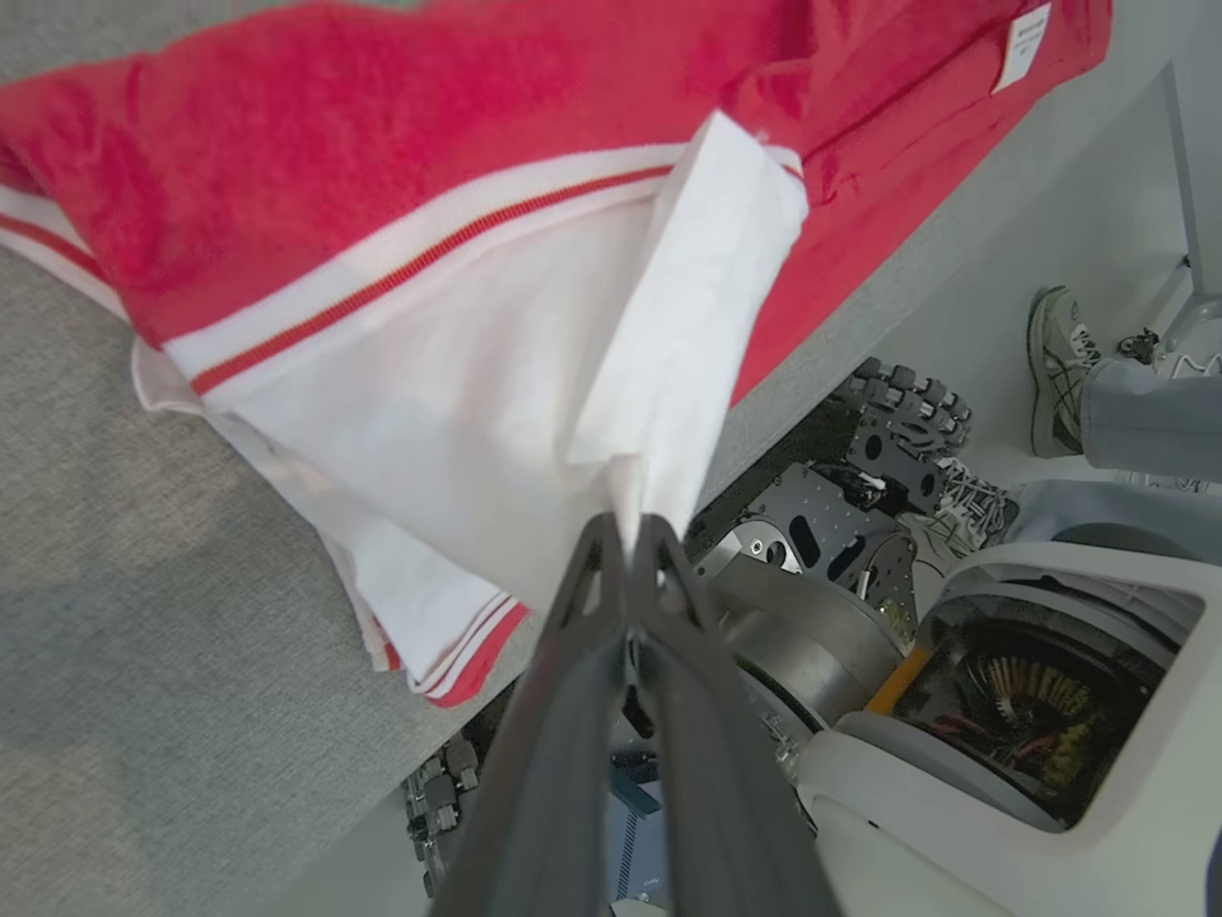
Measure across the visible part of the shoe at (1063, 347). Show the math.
True size ≈ 27.9 cm
Edges: (1061, 287), (1068, 455)
Apparent size = sqrt((1068 - 1061)^2 + (455 - 287)^2) = 168 px
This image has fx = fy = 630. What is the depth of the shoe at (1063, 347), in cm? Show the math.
Depth = focal length * true size / apparent size = 630 * 27.9 / 168 = 104.6 cm
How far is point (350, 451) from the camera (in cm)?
14.5
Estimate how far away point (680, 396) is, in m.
0.126
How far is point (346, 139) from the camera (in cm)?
14.7
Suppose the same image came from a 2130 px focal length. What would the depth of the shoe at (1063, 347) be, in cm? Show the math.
Depth = focal length * true size / apparent size = 2130 * 27.9 / 168 = 353.7 cm
